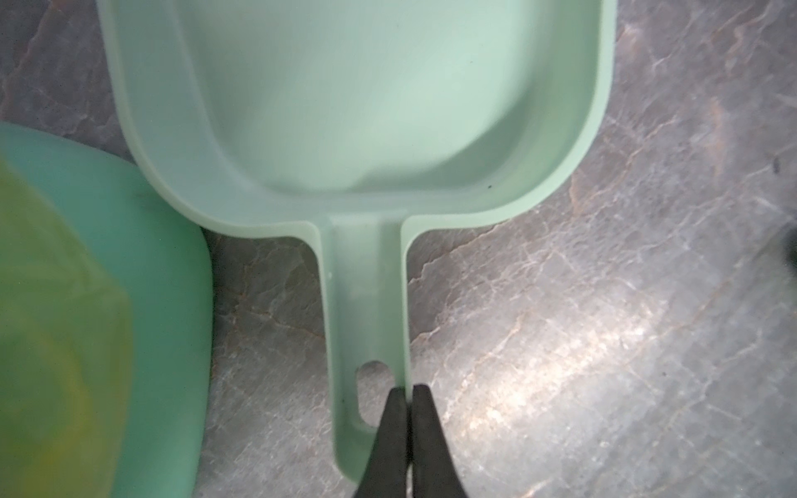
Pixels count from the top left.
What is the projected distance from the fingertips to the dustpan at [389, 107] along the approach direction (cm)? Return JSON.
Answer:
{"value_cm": 5.6}
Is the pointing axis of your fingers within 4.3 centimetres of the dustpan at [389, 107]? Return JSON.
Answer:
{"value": false}
